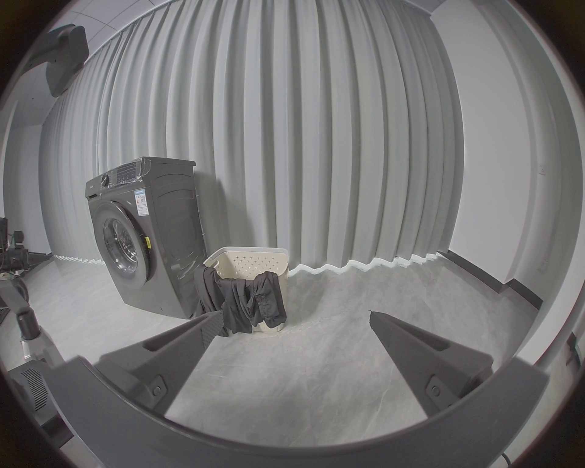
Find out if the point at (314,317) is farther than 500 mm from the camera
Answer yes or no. yes
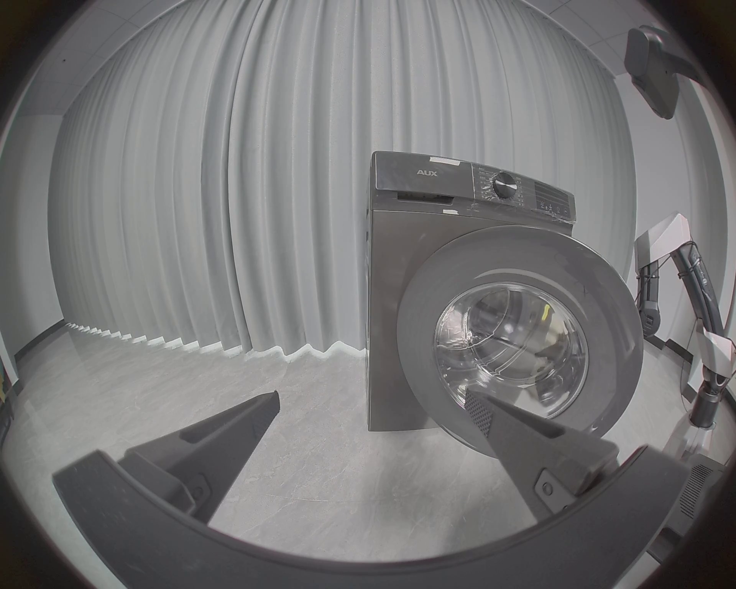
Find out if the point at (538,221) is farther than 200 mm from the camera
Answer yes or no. yes
